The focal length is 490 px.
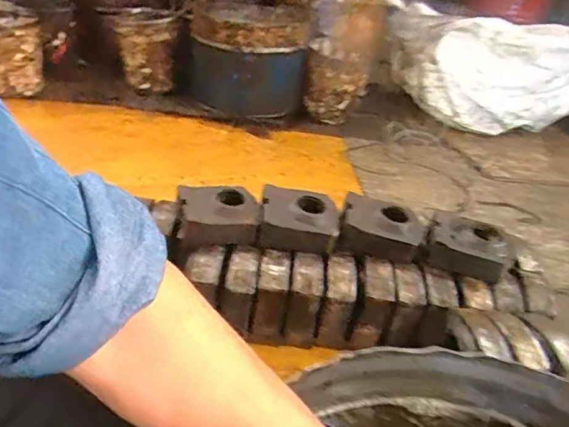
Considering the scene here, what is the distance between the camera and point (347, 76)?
2.314m

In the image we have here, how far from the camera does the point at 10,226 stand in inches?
9.33

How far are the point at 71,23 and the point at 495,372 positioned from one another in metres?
2.640

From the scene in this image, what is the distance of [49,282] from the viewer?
250 millimetres

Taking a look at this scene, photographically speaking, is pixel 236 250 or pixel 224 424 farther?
pixel 236 250

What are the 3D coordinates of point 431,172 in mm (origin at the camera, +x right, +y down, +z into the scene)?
(634, -176, 2135)

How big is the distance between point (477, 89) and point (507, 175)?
0.608 meters

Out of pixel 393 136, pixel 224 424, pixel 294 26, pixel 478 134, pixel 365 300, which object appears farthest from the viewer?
pixel 478 134

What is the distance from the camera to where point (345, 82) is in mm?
2340

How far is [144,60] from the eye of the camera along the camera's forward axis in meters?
2.399

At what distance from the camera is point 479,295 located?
1.112 m

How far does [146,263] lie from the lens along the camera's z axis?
0.956 feet

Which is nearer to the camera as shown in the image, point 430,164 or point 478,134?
point 430,164

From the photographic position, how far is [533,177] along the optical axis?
7.419 feet

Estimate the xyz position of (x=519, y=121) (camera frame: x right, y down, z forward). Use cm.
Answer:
(114.5, -44.8, 243.3)

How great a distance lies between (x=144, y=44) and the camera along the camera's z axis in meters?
2.374

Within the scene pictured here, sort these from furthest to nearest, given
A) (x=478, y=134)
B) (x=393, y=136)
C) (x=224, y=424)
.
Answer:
(x=478, y=134), (x=393, y=136), (x=224, y=424)

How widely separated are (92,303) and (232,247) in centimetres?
83.7

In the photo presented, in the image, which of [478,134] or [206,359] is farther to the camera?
[478,134]

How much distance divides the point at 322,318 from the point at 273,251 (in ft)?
0.601

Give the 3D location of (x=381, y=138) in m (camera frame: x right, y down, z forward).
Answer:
(0.466, -0.361, 2.375)

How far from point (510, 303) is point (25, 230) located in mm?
1100

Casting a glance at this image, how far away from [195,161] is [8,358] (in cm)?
184.4
